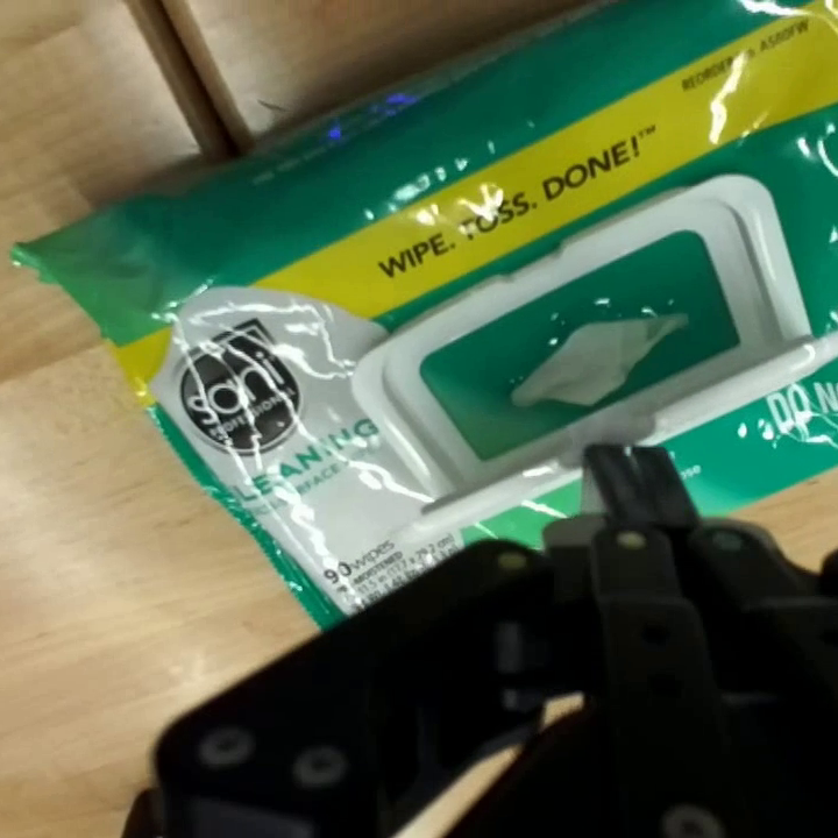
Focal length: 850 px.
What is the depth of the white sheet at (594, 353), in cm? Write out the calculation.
Real size ≈ 1.9 cm
Edges: (573, 330), (623, 384)
Size in pixels = sqrt((623 - 573)^2 + (384 - 330)^2) = 74 px
Distance = focal length * real size / size in pixels = 850 * 1.9 / 74 = 21.8 cm
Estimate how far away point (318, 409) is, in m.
0.225
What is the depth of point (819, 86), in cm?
18.3
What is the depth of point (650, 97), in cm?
18.3
